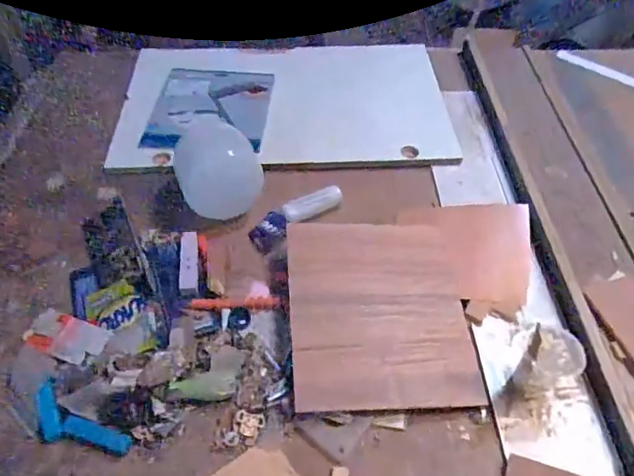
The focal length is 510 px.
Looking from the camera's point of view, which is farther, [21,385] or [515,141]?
[515,141]

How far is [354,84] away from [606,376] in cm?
72.4

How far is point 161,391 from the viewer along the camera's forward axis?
643 mm

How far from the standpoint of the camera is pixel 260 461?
0.62m

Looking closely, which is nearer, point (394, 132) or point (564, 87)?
point (394, 132)

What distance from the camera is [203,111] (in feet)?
3.35

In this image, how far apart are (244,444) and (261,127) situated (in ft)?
1.97

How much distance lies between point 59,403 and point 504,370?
587 millimetres

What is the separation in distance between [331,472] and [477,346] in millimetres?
270

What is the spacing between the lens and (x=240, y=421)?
64.0cm

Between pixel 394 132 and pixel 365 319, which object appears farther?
pixel 394 132

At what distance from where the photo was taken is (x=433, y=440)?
24.89 inches

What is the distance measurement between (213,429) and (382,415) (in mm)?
214

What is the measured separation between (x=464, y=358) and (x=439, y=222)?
8.73 inches

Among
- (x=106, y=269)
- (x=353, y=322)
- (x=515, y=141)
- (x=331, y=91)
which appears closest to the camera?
(x=353, y=322)

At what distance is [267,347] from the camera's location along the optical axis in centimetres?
70.8

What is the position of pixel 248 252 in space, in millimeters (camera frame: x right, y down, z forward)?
(-108, 24, 801)

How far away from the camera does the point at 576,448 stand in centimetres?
63.5

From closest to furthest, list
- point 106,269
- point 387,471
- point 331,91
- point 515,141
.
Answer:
point 387,471, point 106,269, point 515,141, point 331,91

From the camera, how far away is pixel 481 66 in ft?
3.56

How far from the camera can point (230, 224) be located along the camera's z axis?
2.752ft

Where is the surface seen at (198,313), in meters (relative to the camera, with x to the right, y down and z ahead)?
(-0.170, 0.108, 0.724)

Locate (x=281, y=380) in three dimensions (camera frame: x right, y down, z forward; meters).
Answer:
(-0.047, 0.190, 0.680)
